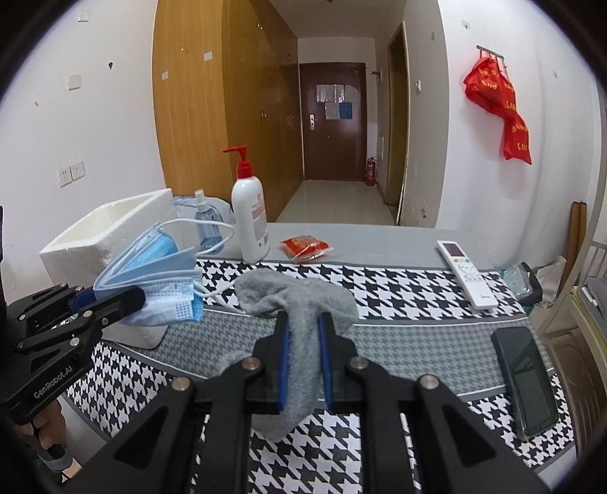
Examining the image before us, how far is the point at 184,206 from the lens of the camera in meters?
1.389

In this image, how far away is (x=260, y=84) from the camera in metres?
1.561

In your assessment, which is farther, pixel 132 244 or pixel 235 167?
pixel 235 167

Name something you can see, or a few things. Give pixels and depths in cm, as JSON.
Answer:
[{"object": "grey sock", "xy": [300, 323], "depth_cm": 11.0}]

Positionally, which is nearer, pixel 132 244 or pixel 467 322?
pixel 132 244

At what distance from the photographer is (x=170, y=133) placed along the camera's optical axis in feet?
4.076

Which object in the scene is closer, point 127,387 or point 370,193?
point 127,387

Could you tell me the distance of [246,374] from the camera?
0.236 ft

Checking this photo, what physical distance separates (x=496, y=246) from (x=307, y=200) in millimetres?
2247

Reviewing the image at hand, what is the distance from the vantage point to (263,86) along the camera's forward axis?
1.640 m

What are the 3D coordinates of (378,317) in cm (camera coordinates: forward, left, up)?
(28.6, -9.7, -7.6)

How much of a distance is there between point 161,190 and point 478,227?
1.557 m

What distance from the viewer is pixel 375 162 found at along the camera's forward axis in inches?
129.45

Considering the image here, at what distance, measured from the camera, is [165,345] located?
252 mm

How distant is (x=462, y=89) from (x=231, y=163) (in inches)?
57.00

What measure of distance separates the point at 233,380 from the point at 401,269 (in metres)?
0.356

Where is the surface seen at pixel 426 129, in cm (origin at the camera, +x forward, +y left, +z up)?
(122.0, -81.6, 85.9)

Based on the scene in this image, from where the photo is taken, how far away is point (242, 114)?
1366 millimetres
